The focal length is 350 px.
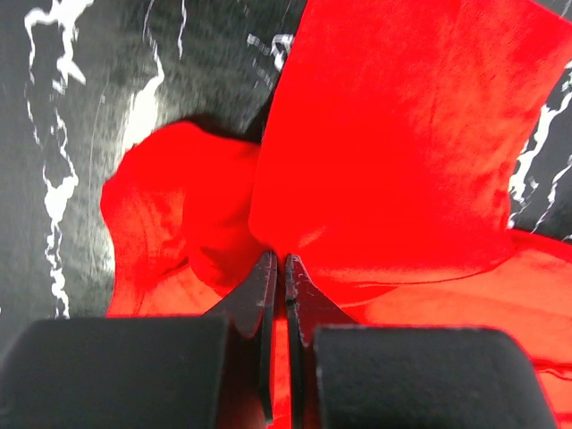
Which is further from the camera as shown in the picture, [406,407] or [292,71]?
[292,71]

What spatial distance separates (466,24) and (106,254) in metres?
0.25

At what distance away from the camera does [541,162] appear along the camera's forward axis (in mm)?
246

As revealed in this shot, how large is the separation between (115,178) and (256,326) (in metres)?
0.15

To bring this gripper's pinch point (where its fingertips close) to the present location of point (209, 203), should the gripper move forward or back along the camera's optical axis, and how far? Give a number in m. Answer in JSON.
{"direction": "forward", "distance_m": 0.048}

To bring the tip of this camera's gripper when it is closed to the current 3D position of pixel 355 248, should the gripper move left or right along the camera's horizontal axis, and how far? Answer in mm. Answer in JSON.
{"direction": "right", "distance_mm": 43}

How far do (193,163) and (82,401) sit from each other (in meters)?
0.17

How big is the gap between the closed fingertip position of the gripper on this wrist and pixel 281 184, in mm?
58

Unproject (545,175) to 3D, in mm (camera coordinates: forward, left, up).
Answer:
(251, -188, 31)

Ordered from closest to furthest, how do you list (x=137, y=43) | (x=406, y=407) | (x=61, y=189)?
(x=406, y=407)
(x=137, y=43)
(x=61, y=189)

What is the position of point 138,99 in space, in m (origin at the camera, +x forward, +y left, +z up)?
(0.181, 0.078, 0.062)

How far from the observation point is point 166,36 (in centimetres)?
17.2

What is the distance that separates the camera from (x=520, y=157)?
0.790 feet

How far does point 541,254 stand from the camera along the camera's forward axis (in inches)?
10.02

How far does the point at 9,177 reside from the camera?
0.18 metres

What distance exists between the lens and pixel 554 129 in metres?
0.24

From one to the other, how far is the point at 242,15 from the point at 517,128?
0.18 metres

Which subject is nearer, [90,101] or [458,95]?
[90,101]

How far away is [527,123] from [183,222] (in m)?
0.23

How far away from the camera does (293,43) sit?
0.18 metres

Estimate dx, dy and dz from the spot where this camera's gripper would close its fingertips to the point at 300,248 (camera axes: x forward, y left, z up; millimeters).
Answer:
(47, -9, 2)

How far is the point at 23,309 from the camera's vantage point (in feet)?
0.70

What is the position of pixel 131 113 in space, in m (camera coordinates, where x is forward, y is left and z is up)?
(0.183, 0.082, 0.055)

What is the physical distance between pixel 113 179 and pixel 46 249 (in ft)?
0.20

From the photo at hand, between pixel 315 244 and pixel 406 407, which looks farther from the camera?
pixel 315 244

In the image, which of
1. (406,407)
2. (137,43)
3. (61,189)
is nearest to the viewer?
(406,407)

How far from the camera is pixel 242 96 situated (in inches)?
7.51
